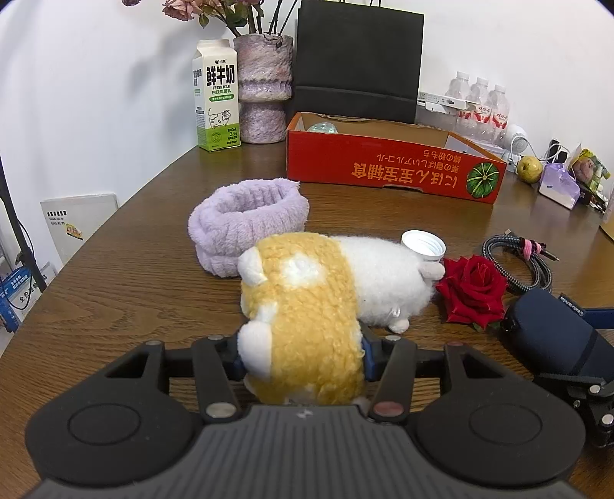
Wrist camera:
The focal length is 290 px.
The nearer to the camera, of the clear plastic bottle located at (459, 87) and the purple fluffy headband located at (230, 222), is the purple fluffy headband.
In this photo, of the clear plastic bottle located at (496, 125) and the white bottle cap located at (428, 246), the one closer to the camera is the white bottle cap.
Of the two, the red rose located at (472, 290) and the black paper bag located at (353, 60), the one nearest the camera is the red rose.
